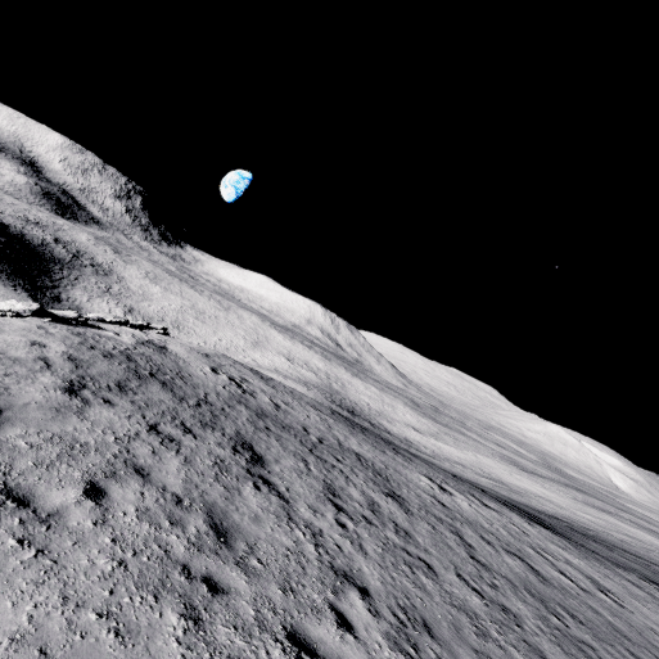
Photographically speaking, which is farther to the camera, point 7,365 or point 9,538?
point 7,365

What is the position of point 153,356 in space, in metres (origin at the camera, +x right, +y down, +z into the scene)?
(-6.93, 1.15, 15.80)

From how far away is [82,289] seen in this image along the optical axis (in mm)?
78599

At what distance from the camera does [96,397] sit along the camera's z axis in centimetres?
932

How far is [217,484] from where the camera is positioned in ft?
26.2

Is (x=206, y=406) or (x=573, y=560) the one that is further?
(x=573, y=560)

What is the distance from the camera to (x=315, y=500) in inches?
379

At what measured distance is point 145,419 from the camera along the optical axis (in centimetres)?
944

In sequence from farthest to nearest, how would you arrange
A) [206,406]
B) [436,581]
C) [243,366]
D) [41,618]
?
1. [243,366]
2. [206,406]
3. [436,581]
4. [41,618]

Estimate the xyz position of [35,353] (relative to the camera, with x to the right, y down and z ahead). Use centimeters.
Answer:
(-751, 68, 1015)

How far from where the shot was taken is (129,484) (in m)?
6.51

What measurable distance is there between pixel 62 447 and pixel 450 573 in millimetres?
8559

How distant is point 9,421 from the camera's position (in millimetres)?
6616

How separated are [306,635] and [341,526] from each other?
12.6 ft

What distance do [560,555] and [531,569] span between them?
503 centimetres

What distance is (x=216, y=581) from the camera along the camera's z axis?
531cm

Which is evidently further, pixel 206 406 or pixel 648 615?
pixel 648 615

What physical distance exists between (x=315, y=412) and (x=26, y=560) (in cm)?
1660

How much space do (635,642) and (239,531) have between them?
1147 centimetres

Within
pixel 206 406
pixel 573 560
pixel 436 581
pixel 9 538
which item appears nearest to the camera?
pixel 9 538

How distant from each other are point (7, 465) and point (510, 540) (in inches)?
614

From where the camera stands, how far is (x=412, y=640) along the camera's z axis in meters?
6.15

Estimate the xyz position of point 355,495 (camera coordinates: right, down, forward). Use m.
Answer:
(0.69, 4.72, 11.35)
